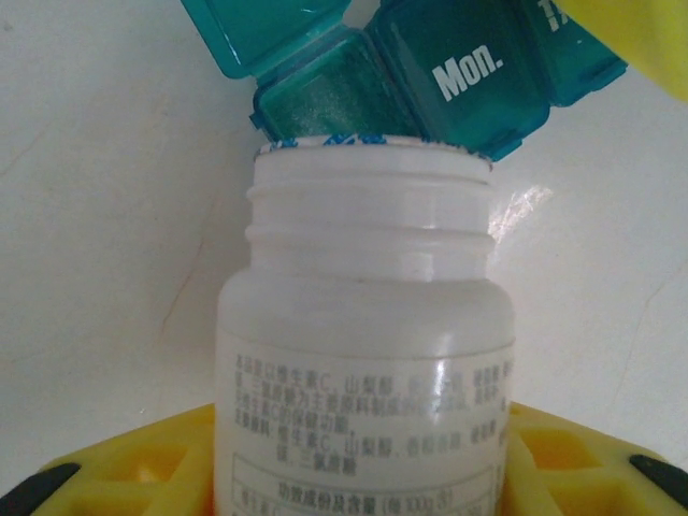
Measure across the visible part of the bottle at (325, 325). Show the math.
Physical size: about 4.3 cm
Edges: (217, 325), (513, 325)
Apparent size = 513 - 217 = 296 px
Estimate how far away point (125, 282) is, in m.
0.101
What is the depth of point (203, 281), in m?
0.106
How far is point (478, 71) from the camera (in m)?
0.085
